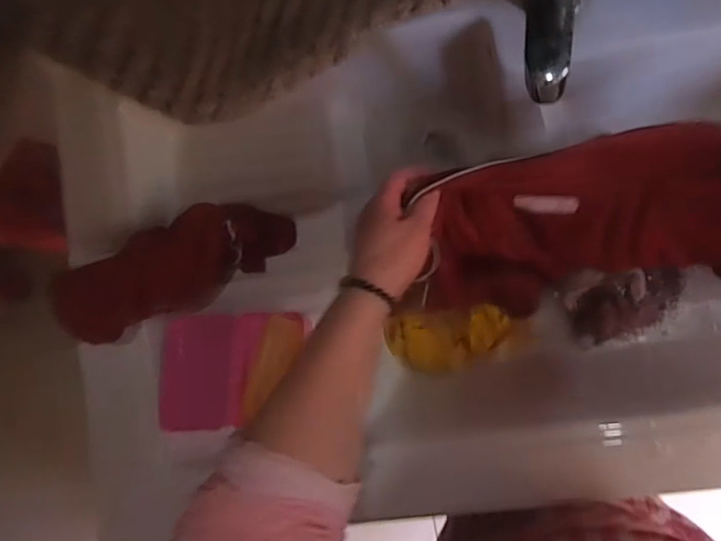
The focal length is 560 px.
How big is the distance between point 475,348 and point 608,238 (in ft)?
0.62

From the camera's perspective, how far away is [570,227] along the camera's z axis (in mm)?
520

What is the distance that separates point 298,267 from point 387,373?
14.8 centimetres

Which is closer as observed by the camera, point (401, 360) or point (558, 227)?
point (558, 227)

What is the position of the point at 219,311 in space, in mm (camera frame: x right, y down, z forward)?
(-137, 41, 602)

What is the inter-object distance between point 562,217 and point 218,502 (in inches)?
14.53

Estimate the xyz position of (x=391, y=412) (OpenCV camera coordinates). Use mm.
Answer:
(37, 152, 612)

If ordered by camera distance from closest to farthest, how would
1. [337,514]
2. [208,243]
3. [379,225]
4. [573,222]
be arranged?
[337,514]
[379,225]
[573,222]
[208,243]

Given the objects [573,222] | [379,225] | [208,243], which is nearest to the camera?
[379,225]

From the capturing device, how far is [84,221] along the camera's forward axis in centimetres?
60.9

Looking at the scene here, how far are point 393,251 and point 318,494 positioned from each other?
17.4 cm

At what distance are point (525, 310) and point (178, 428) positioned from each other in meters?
0.37

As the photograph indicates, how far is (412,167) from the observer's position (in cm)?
65.6

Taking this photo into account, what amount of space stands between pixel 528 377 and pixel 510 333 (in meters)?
0.06

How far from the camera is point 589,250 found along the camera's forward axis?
532mm

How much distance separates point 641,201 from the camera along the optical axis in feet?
1.56

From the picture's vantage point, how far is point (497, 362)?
24.21 inches

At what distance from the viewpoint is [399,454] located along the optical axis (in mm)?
607

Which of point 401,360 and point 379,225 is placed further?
point 401,360

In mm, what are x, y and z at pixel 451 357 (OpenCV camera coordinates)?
(103, 96, 618)

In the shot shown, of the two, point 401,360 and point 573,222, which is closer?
point 573,222

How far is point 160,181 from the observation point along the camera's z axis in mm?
648

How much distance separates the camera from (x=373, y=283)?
1.374 feet
